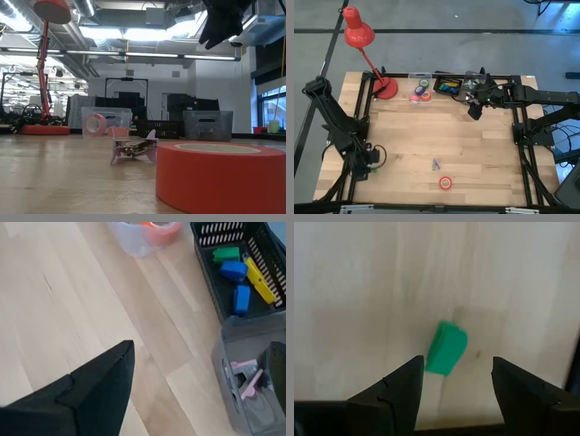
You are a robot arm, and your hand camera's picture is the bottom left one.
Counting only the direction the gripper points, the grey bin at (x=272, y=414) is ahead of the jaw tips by 16.5 cm.
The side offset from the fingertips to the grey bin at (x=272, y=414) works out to 10.2 cm right.
